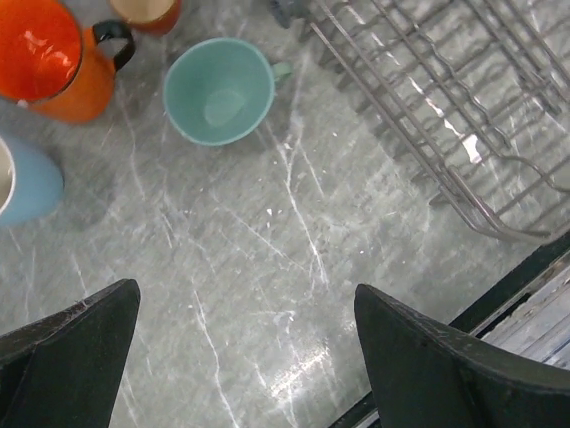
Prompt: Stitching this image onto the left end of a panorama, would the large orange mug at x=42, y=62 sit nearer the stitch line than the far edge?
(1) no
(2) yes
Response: (1)

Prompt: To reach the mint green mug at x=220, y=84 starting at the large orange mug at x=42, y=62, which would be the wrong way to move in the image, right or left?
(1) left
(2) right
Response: (1)

